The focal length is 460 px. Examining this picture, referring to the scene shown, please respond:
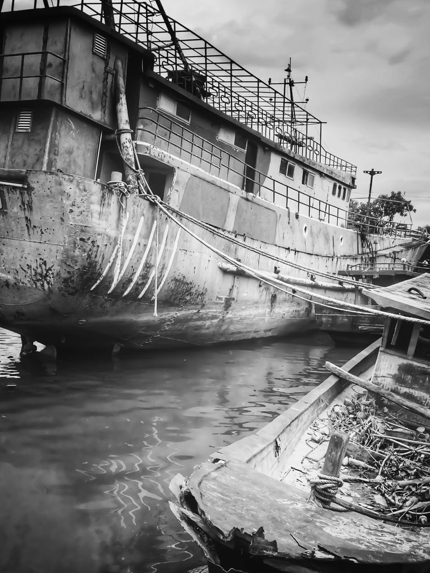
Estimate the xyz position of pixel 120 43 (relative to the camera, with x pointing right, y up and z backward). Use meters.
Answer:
(-2.02, 5.19, -10.22)

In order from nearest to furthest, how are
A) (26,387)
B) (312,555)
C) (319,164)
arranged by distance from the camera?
(312,555) → (26,387) → (319,164)

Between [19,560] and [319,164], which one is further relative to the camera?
[319,164]

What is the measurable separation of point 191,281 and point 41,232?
3.72 meters

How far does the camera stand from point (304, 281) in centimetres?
1449

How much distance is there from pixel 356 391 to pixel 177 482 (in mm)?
5301

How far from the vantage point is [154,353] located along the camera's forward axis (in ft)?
37.1

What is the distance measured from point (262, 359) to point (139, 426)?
244 inches

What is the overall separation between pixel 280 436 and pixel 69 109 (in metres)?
7.58

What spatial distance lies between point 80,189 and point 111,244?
1.19 meters

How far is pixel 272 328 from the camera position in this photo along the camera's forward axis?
1483cm

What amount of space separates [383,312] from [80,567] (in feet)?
14.6

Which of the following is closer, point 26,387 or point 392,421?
point 392,421

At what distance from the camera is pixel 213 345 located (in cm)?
1296

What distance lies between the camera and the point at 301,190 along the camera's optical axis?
57.8 ft

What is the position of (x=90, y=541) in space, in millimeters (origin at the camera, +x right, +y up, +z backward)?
(-1026, -2097, -3679)

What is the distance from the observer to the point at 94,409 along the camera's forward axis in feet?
22.9

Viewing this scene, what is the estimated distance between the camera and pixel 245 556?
7.54 ft

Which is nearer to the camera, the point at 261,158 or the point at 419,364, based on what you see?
the point at 419,364

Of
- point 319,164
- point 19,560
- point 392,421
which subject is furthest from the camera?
point 319,164

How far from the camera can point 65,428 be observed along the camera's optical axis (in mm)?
6157

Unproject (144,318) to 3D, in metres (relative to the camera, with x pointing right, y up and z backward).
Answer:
(-1.56, -0.71, -10.19)

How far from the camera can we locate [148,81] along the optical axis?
37.2ft
